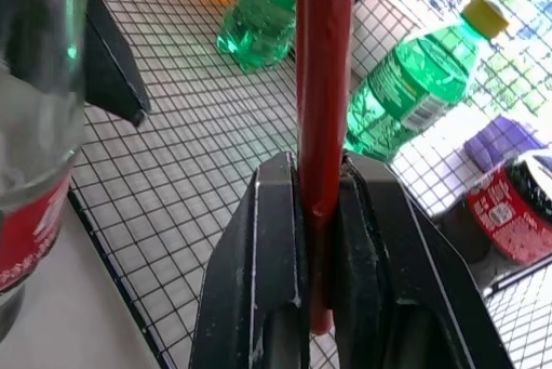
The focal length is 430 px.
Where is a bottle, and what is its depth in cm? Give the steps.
Position in the image: (421, 78)
Endpoints: (396, 45), (447, 110)
Apparent size = √((447 - 396)² + (110 - 45)²) = 83 px
Actual size ≈ 5.6 cm
Distance from the camera = focal length × actual size / apparent size = 430 × 5.6 / 83 = 29.0 cm
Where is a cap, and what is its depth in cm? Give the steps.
Position in the image: (482, 13)
Endpoints: (470, 1), (500, 32)
Apparent size = √((500 - 470)² + (32 - 1)²) = 43 px
Actual size ≈ 2.8 cm
Distance from the camera = focal length × actual size / apparent size = 430 × 2.8 / 43 = 28.0 cm
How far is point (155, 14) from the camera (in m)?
0.33
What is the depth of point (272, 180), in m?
0.07
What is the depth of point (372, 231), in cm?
6.7
